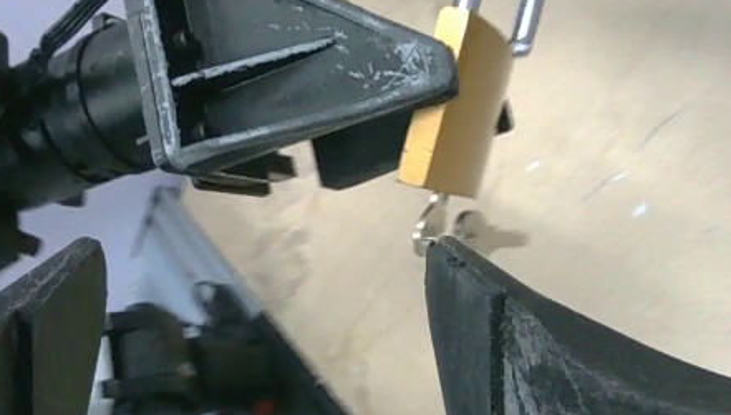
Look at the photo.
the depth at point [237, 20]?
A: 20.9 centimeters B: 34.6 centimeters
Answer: A
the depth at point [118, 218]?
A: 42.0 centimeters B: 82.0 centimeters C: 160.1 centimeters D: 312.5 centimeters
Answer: B
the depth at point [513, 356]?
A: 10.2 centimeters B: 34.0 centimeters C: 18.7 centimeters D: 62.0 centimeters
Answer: A
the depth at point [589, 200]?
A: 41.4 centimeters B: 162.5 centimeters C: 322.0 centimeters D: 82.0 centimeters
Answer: A
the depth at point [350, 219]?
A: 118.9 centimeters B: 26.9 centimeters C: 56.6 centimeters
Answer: C
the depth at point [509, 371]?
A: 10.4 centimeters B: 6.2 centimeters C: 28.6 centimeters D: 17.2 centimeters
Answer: A
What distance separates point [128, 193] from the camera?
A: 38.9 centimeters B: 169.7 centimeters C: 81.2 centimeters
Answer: C
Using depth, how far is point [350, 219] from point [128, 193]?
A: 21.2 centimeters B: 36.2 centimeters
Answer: B
